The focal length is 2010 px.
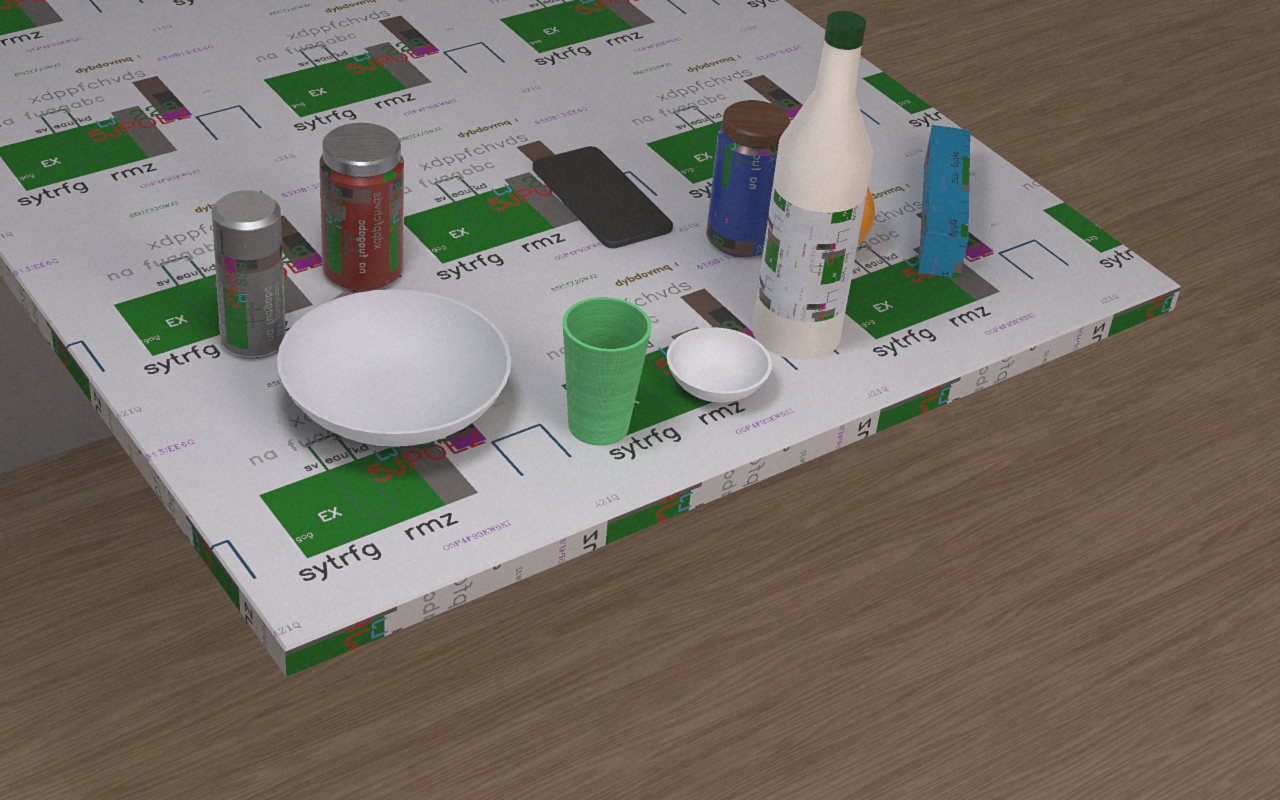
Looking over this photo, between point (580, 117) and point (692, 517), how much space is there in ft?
2.402

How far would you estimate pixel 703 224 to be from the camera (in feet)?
6.046

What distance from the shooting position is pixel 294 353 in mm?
1598

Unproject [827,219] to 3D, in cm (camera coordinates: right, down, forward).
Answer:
(15.0, -14.4, 160.8)

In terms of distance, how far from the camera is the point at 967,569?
2.517 m

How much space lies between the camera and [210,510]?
150.1 cm

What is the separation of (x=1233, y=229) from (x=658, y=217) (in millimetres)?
1622

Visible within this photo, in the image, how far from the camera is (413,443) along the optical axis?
1.534m

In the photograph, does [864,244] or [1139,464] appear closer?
[864,244]

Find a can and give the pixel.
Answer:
(249,273)

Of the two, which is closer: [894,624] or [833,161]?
[833,161]

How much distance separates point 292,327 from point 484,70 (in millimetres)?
516

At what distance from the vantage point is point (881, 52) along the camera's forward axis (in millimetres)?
3514

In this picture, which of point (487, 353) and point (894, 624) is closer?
point (487, 353)

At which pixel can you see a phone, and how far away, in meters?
(602, 197), 1.849 meters

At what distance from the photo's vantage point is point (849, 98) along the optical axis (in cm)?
156.6

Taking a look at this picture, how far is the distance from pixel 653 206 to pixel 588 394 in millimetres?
341

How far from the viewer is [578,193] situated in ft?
6.073

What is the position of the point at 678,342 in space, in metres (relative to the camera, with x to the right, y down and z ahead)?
(0.032, -0.047, 1.662)
